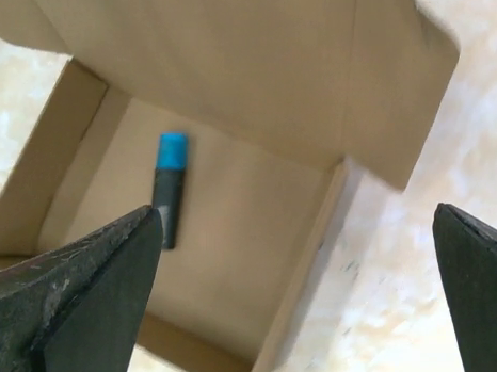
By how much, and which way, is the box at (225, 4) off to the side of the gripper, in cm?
left by 4.2

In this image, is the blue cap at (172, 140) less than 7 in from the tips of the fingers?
No

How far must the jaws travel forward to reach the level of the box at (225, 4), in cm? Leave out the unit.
14.7

